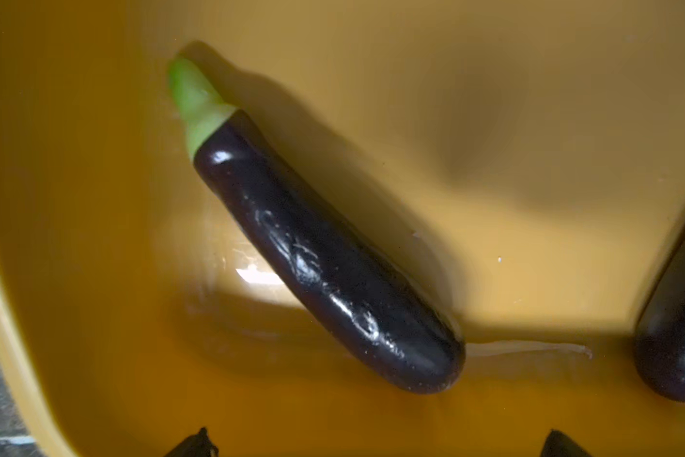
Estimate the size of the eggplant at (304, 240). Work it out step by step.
Real span ≈ 14.7 cm
Endpoints: (177, 110), (448, 387)
Apparent span = sqrt((448 - 177)^2 + (387 - 110)^2) = 388 px
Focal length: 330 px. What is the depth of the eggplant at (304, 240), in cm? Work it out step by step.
Distance from the camera = focal length * real span / apparent span = 330 * 14.7 / 388 = 12.5 cm
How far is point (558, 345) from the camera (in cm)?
19.7
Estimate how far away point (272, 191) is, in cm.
11.6
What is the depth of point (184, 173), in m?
0.130
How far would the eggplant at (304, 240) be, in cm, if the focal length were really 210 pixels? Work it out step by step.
Distance from the camera = focal length * real span / apparent span = 210 * 14.7 / 388 = 8.0 cm
